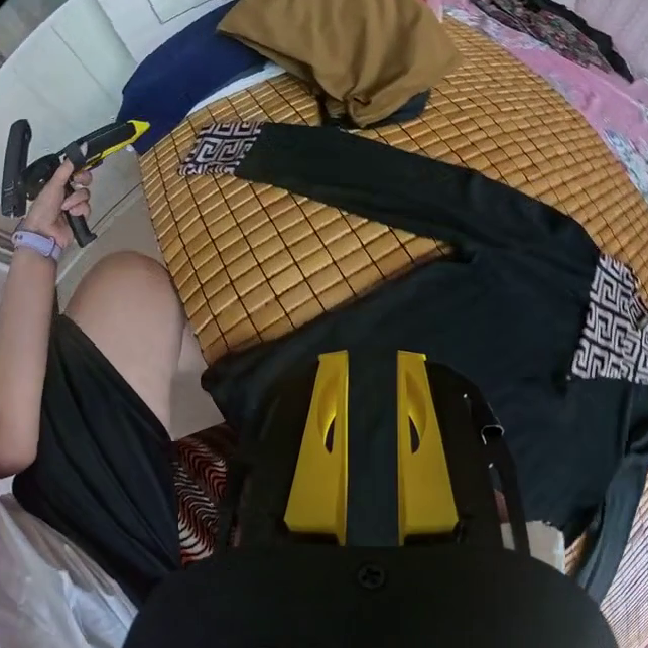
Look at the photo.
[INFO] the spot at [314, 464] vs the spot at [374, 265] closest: the spot at [314, 464]
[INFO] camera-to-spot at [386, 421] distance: 10.8 inches
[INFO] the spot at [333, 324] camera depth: 11.8 inches
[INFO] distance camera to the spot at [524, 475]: 9.4 inches
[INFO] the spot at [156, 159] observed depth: 15.4 inches
